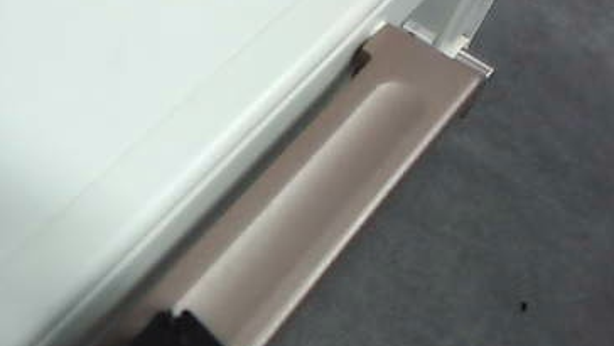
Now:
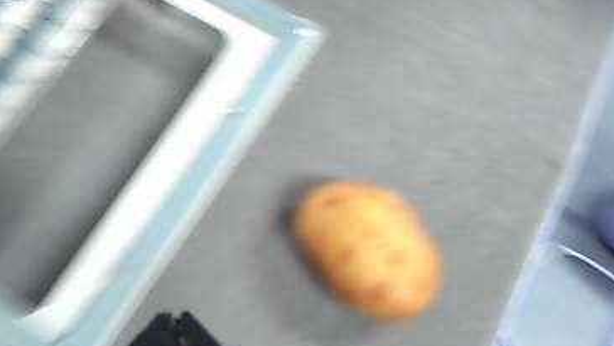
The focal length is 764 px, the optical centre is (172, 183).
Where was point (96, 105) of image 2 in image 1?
out of view
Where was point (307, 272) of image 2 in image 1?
out of view
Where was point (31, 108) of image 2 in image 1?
out of view
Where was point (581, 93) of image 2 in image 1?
out of view
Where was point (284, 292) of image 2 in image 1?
out of view
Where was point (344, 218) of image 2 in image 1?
out of view
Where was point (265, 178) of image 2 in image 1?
out of view
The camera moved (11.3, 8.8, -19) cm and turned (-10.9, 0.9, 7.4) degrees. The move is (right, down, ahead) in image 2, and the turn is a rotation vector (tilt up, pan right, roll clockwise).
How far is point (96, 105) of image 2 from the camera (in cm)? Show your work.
Match in image 1: out of view, so can't triangulate
Estimated depth ≈ 52.1 cm
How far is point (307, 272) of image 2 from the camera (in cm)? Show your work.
Match in image 1: out of view, so can't triangulate
Estimated depth ≈ 48.2 cm
